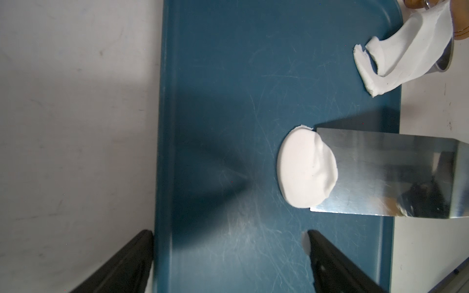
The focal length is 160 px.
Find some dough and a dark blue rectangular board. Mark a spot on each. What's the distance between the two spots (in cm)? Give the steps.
Dough: at (306, 165), depth ≈ 14.4 cm
Dark blue rectangular board: at (259, 73), depth ≈ 12.5 cm
Gap in the image plane ≈ 8.1 cm
Depth gap = 14.4 - 12.5 = 1.9 cm
Total distance = √(gap in the image plane² + depth gap²) = √(8.1² + 1.9²) = 8.3 cm
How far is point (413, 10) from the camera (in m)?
0.230
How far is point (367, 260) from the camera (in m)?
0.192
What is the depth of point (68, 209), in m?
0.088
